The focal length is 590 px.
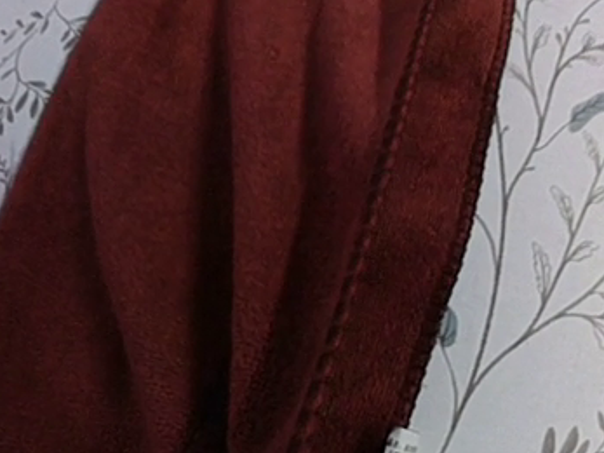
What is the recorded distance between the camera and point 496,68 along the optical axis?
0.629 feet

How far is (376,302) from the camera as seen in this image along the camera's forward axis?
155 mm

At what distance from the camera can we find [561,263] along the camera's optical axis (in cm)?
16.9

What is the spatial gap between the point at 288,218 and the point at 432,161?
49 mm

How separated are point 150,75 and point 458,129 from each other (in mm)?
97

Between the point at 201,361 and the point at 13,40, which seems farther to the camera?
the point at 13,40

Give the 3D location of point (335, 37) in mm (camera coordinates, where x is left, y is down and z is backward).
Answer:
(-11, -60, -181)

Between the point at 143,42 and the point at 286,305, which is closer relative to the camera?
the point at 286,305

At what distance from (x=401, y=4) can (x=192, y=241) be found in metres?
0.108

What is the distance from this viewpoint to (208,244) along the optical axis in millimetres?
158

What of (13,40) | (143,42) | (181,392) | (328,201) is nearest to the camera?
(181,392)

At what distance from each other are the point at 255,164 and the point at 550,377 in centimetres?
10.4

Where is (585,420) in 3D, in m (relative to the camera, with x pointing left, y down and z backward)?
(-0.083, 0.054, -0.152)

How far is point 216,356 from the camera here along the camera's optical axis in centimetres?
14.6

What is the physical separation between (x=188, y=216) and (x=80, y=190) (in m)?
0.036

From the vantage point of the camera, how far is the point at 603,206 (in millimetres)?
177

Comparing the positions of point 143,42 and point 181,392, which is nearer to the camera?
point 181,392

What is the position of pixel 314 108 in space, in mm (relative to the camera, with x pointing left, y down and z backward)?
(-4, -34, -172)

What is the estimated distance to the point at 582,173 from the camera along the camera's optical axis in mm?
181

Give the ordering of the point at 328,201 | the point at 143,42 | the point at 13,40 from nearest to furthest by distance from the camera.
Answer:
the point at 328,201 < the point at 143,42 < the point at 13,40

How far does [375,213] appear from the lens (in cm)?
16.2

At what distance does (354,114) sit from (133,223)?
2.76 inches

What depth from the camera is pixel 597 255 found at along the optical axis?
0.171 m
